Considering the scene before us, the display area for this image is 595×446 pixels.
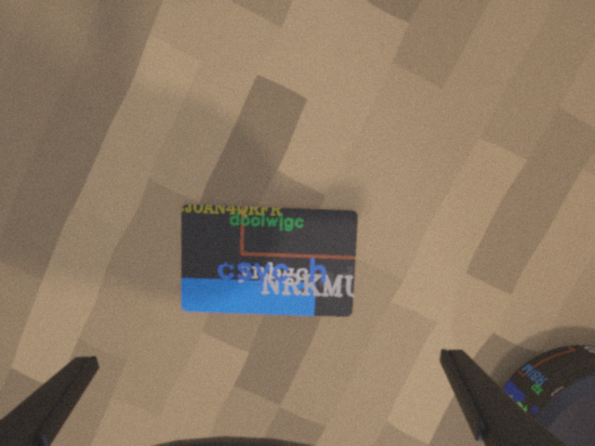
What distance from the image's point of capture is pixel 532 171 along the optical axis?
0.196 metres

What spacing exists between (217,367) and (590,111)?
22.2cm

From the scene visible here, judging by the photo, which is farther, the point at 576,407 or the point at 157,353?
the point at 157,353

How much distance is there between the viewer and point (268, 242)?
19.9 centimetres

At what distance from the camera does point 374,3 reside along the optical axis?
18.6 centimetres

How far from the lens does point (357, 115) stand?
192 mm

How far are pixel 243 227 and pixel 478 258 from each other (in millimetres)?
118

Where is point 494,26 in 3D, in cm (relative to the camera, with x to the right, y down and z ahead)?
(9.1, -9.1, 18.7)

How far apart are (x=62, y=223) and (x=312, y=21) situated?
0.153 m

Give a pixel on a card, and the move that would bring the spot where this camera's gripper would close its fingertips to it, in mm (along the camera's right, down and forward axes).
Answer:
(268, 260), offset (-6, -18, 89)

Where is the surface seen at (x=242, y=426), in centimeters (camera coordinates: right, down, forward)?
(-2.9, 10.6, 21.2)

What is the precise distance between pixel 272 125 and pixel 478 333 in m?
0.147

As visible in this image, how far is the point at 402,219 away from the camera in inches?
7.82

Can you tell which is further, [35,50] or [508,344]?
[508,344]

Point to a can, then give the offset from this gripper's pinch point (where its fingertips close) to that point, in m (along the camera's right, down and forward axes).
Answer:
[560, 392], offset (0.123, 0.038, 0.067)

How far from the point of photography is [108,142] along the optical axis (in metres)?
0.193

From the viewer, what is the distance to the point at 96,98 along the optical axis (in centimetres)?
19.0

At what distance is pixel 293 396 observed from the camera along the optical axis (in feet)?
0.689
